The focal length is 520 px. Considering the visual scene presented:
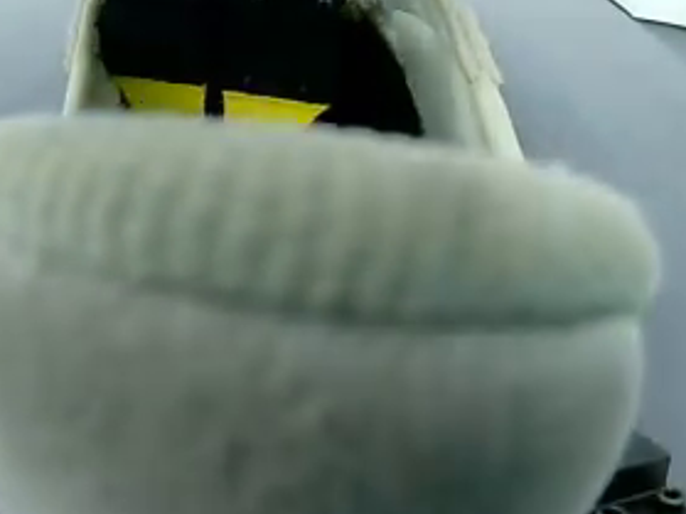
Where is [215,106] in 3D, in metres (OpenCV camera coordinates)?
(-0.026, -0.030, 0.099)

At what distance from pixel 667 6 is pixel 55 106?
18.73 inches

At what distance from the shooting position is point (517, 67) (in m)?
0.275

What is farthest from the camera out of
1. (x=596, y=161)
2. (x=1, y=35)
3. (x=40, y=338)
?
(x=1, y=35)

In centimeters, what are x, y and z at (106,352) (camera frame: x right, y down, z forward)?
(-1.9, 0.8, 3.9)

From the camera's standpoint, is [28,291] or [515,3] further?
[515,3]

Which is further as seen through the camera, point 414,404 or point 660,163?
point 660,163

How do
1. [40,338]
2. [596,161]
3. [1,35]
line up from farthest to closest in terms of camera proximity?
[1,35] → [596,161] → [40,338]

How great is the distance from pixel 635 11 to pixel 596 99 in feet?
0.627

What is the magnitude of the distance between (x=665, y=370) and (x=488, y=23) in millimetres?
261

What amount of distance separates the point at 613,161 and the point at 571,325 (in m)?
0.212

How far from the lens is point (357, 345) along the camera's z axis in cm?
4.1

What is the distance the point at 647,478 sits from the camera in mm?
69

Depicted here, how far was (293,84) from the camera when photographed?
92 millimetres

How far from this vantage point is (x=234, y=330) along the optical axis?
40 mm

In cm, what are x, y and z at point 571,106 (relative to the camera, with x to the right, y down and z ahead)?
(12.5, -7.8, 25.1)

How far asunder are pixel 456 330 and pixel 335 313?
0.010 metres

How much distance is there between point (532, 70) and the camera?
0.276 metres

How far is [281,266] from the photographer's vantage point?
4.1 cm

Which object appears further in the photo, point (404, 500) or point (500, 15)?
point (500, 15)

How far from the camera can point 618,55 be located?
12.05 inches

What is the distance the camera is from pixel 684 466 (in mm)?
124

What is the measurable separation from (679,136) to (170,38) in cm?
27.4
